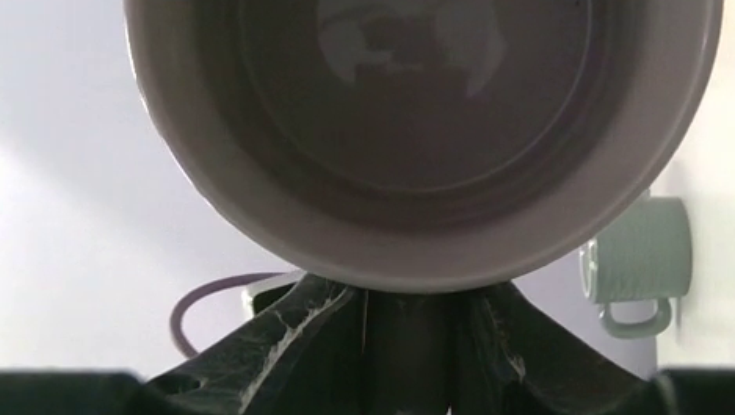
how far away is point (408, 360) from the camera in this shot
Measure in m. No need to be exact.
Approximately 0.11 meters

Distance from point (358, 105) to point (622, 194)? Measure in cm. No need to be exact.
Approximately 5 centimeters

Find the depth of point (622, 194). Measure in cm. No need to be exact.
Approximately 9 centimeters

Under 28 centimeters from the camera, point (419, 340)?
Yes

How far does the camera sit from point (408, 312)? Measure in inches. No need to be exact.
Approximately 4 inches

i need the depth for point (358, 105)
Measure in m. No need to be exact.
Approximately 0.13 meters

